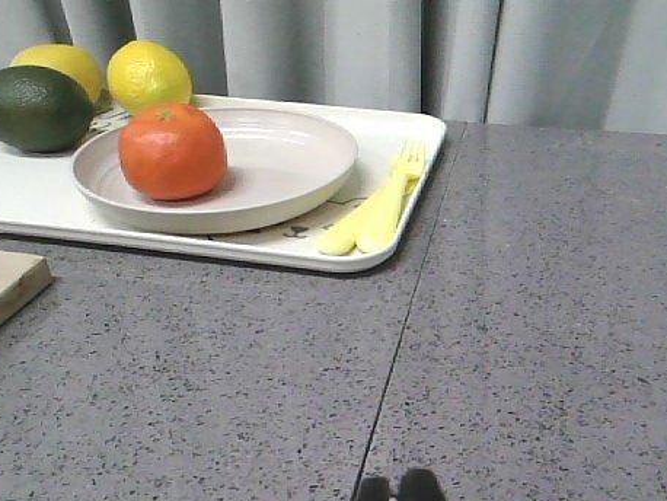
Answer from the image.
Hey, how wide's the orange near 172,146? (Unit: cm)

7.0 centimetres

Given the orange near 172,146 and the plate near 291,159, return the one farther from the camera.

The plate

